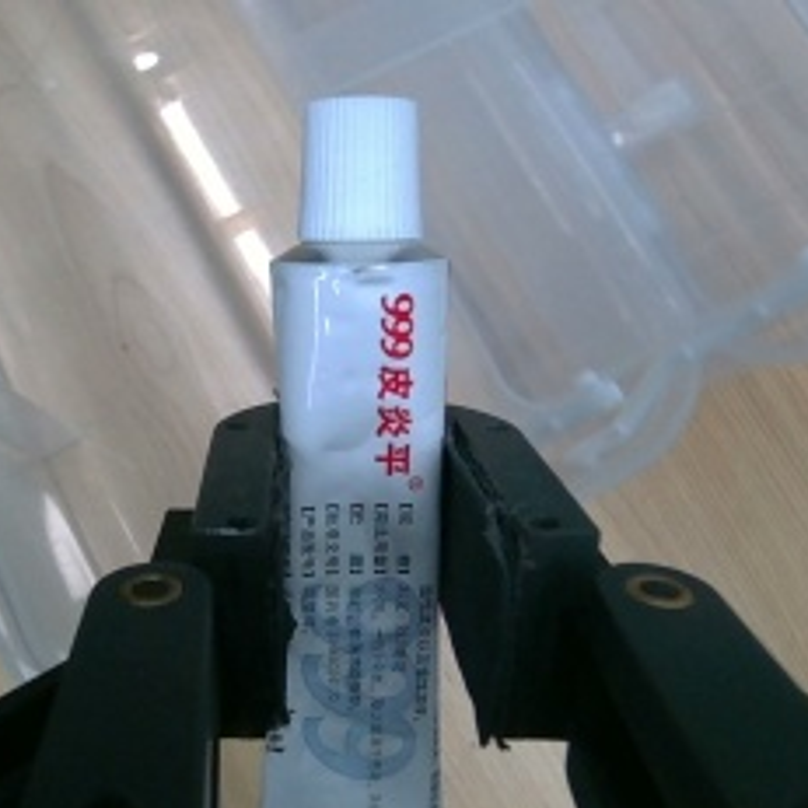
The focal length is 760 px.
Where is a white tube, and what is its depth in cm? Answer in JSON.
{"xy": [355, 281], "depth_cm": 8.8}
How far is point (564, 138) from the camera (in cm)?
31.2
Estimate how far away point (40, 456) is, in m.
0.284
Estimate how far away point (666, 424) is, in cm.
29.0
